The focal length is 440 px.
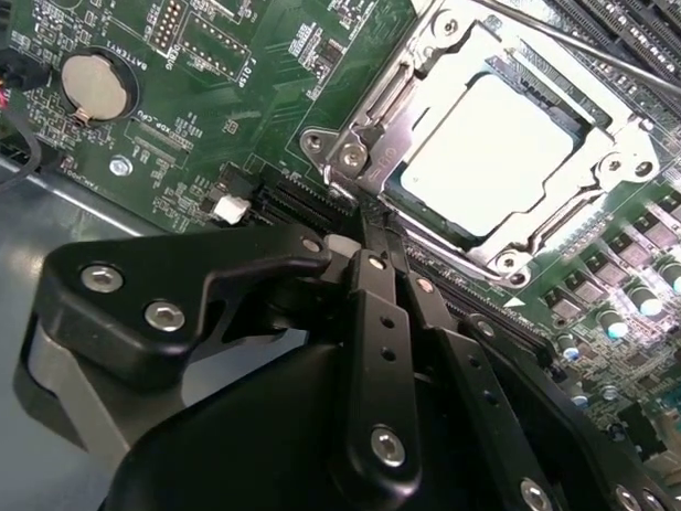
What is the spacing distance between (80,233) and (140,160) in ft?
0.106

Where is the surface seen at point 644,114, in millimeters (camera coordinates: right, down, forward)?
(94, -44, 133)

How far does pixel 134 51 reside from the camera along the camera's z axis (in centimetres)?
13.3

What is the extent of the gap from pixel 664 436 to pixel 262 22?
0.775 feet

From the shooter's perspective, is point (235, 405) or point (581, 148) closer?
point (235, 405)

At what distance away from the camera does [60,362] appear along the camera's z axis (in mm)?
69

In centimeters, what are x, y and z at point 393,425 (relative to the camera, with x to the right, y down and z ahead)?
(0.8, 2.6, 6.7)

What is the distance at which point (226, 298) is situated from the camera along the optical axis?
91 mm

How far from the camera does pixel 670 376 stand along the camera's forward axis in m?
0.195

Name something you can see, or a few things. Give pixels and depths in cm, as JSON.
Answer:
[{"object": "cpu cover", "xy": [603, 172], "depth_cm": 13.8}, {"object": "thin metal rod", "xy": [586, 44], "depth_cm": 12.4}]

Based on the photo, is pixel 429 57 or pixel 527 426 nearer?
pixel 527 426

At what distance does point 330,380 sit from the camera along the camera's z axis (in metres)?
0.080

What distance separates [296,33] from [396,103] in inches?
1.41

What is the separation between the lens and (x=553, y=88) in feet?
0.417

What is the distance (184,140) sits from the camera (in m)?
0.148

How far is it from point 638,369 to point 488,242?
10.6cm

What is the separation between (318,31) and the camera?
127 millimetres

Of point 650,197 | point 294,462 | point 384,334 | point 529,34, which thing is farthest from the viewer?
point 650,197
